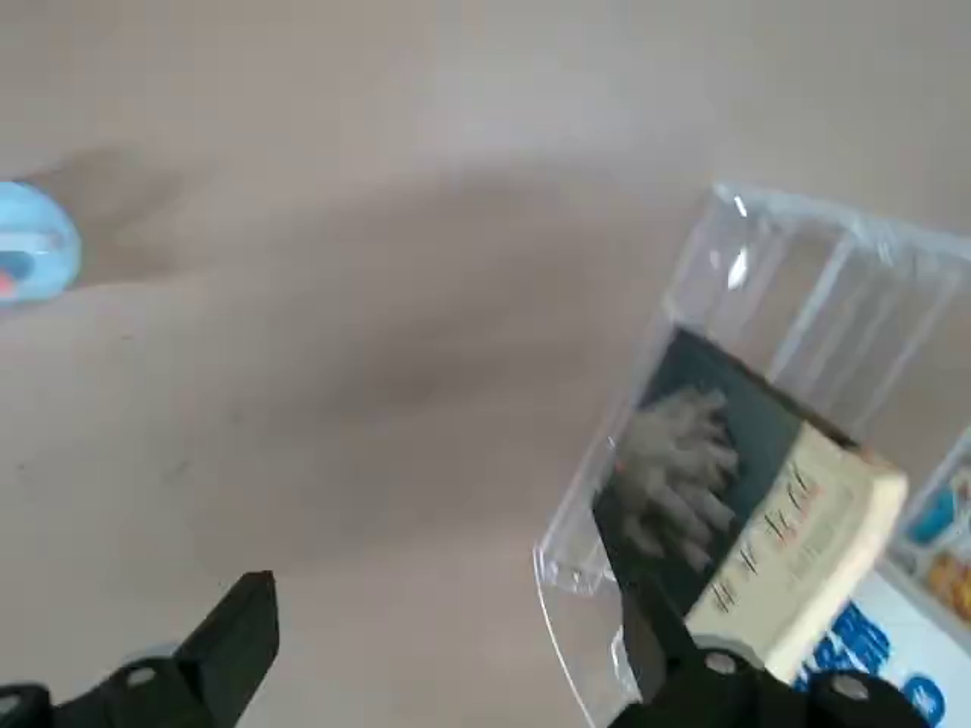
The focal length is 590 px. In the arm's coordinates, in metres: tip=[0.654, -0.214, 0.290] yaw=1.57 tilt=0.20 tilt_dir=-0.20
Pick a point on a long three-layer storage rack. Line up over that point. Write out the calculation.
Long three-layer storage rack: at (804, 272)
Spot straight below the gripper: (491, 321)
Error right in the image ≈ 0.215 m
Error up in the image ≈ 0.036 m
Image right, in the arm's axes = (cos(yaw), sin(yaw)) = (cos(1.57), sin(1.57)) = (0.001, 1.000)
Image up, in the arm's axes = (-sin(yaw), cos(yaw)) = (-1.000, 0.001)
Move = error right × image right + error up × image up = 0.215 × (0.001, 1.000) + 0.036 × (-1.000, 0.001) = (-0.036, 0.215) m
Goal = tip + move = (0.654, -0.214) + (-0.036, 0.215) = (0.618, 0.001) m
Distance to move = √((-0.036)² + 0.215²) = 0.218 m
Lined up before the move (within 0.02 m)? 0.218 ≥ 0.02, so no
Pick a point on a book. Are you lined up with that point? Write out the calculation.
Book: at (715, 486)
Spot straight below the gripper: (491, 321)
Error right in the image ≈ 0.126 m
Error up in the image ≈ -0.062 m
Image right, in the arm's axes = (cos(yaw), sin(yaw)) = (cos(1.57), sin(1.57)) = (0.001, 1.000)
Image up, in the arm's axes = (-sin(yaw), cos(yaw)) = (-1.000, 0.001)
Move = error right × image right + error up × image up = 0.126 × (0.001, 1.000) + (-0.062) × (-1.000, 0.001) = (0.062, 0.126) m
Goal = tip + move = (0.654, -0.214) + (0.062, 0.126) = (0.716, -0.088) m
Distance to move = √(0.062² + 0.126²) = 0.140 m
Lined up (within 0.02 m)? 0.140 ≥ 0.02, so no
